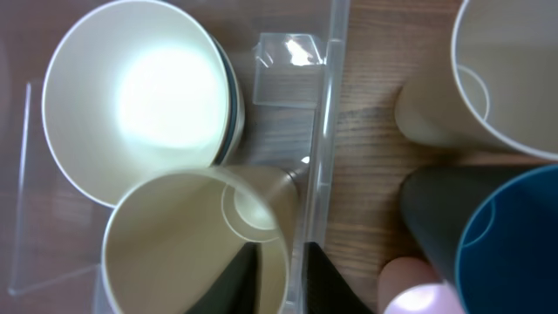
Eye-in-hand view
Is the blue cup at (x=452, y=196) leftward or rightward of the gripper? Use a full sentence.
For alignment with the blue cup at (x=452, y=196), the direction of travel is right.
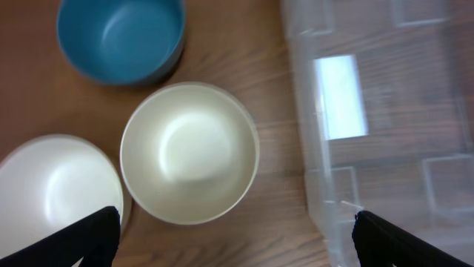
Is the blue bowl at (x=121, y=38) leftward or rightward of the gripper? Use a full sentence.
For alignment with the blue bowl at (x=121, y=38), the direction of travel is left.
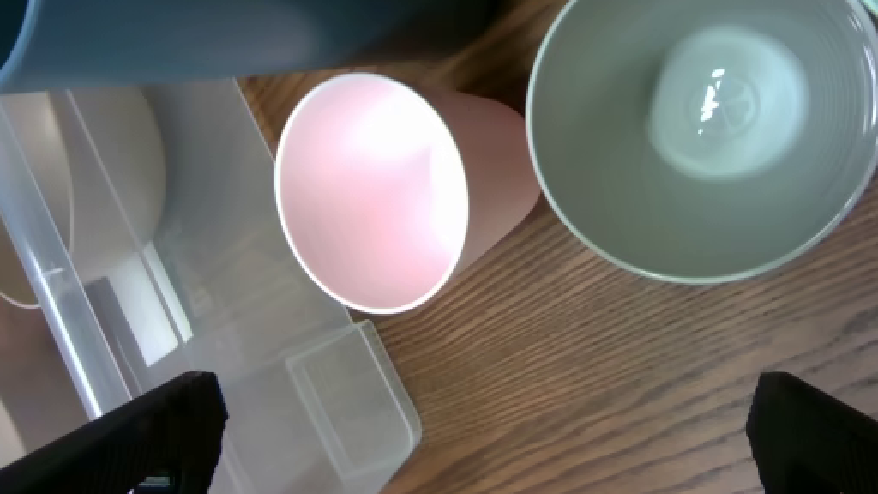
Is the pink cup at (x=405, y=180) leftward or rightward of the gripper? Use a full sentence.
For alignment with the pink cup at (x=405, y=180), the direction of travel is left.
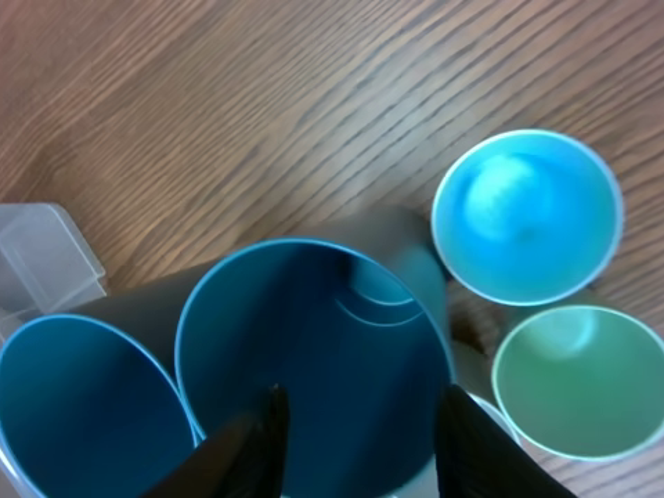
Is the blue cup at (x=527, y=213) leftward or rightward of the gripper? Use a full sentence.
For alignment with the blue cup at (x=527, y=213), the direction of travel is right.
